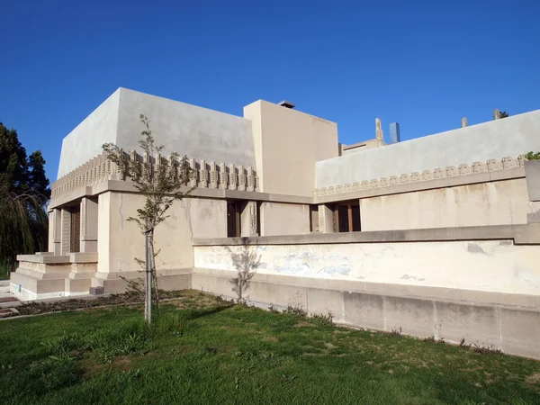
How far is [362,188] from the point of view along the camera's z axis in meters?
16.8

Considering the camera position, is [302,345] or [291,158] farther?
[291,158]

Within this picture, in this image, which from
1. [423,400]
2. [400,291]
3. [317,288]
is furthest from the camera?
[317,288]

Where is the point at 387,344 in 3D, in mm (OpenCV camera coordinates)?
(1896, 2289, 6164)

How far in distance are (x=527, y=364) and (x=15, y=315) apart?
34.6 ft

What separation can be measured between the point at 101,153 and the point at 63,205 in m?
4.43

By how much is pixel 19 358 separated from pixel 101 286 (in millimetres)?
6607

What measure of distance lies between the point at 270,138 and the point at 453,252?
12.3 m

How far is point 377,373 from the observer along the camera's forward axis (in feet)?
15.8

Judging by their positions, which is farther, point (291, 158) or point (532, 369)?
point (291, 158)

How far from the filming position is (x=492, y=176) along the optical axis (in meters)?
12.7

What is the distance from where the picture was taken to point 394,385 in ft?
14.5

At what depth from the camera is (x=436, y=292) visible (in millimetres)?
6570

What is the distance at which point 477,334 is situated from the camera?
5.85m

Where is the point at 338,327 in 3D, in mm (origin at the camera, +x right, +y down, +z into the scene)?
(1360, 2463, 7543)

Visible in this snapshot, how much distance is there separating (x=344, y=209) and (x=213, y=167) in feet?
24.7

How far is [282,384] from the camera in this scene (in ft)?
14.9

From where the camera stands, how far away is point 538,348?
5.27 m

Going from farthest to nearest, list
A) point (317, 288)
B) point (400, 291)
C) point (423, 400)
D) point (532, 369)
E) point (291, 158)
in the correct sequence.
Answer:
point (291, 158)
point (317, 288)
point (400, 291)
point (532, 369)
point (423, 400)

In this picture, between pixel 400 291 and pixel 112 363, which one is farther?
pixel 400 291

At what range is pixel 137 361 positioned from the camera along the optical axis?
216 inches

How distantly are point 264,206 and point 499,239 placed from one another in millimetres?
11685

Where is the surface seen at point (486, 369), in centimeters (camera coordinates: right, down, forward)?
(281, 217, 496)
